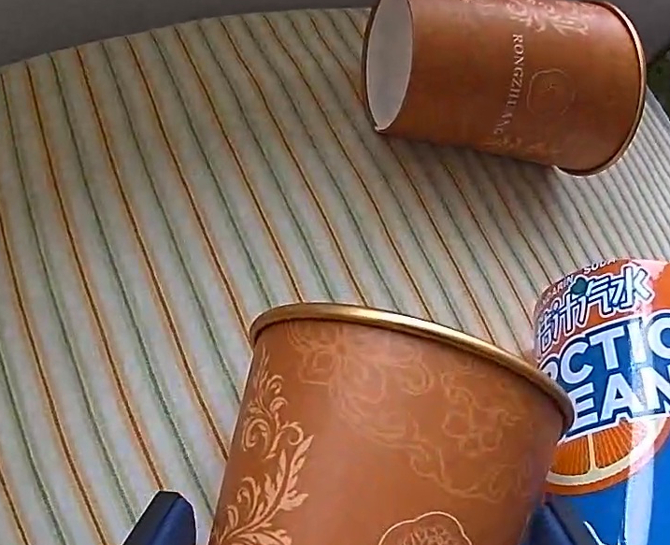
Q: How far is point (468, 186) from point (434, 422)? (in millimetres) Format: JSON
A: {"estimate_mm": 135}
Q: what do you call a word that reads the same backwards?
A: A palindrome
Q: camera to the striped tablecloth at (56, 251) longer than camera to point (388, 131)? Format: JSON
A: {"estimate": false}
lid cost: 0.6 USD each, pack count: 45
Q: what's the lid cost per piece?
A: 0.6 USD
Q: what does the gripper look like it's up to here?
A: It seems to be picking up or setting down a paper cup.
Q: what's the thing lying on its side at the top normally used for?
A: It's a cup, normally used for holding drinks.
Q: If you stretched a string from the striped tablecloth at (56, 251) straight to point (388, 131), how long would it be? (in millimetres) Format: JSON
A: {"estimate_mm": 111}
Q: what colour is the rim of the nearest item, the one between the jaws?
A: The rim is gold.
